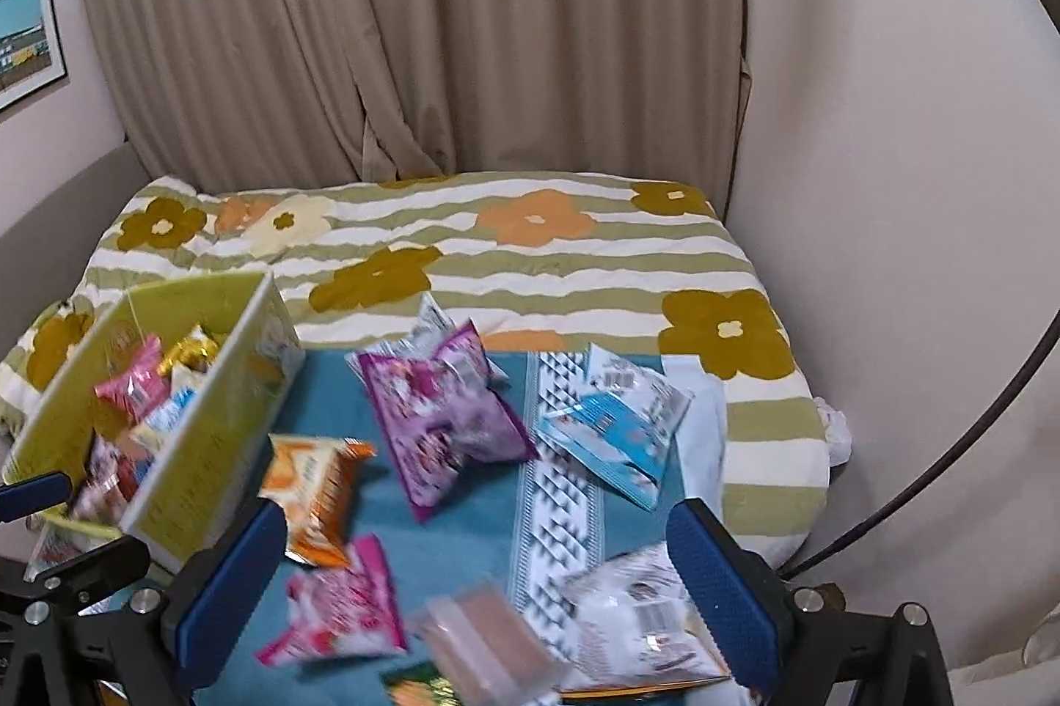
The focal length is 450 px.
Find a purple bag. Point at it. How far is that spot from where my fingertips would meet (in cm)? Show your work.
Where the fingertips would meet: at (477, 498), depth ≈ 12.9 cm
Purple bag: at (438, 412), depth ≈ 32.7 cm
Forward = object depth − fingertip depth = 32.7 − 12.9 = 19.8 cm
Right of the fingertips ≈ -2.7 cm
Down from the fingertips ≈ -0.9 cm
Straight-line distance = √(forward² + right² + down²) = √(19.8² + (-2.7)² + (-0.9)²) = 20.0 cm
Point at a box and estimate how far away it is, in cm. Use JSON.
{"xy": [194, 488], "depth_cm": 29.9}
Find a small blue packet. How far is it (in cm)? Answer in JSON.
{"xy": [618, 432], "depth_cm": 34.2}
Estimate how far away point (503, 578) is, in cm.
31.8
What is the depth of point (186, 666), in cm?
5.7
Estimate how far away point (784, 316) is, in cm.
91.8
